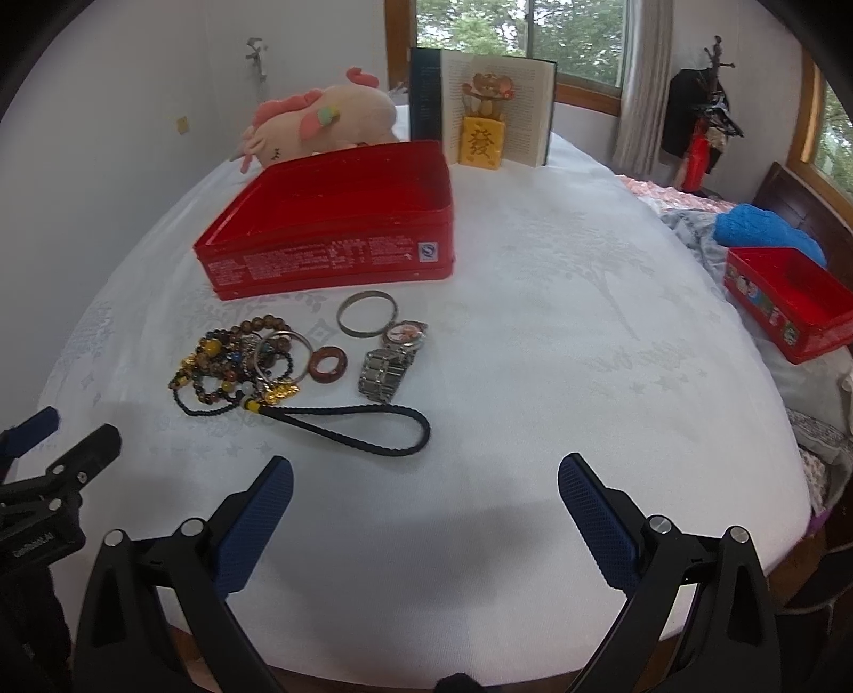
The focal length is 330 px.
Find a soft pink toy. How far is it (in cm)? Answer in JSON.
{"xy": [341, 116], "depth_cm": 43.8}
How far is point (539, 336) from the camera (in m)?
0.23
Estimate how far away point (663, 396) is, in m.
0.20
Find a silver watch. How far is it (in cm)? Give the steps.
Pixel: (386, 364)
Opposite edges: (376, 349), (408, 367)
Span in the image = √((408 - 376)² + (367 - 349)²) = 37 px
Actual span ≈ 2.6 cm
Depth = focal length · actual span / span in the image = 330 · 2.6 / 37 = 23.2 cm
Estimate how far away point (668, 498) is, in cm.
15.0
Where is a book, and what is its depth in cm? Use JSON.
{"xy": [445, 102], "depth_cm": 37.7}
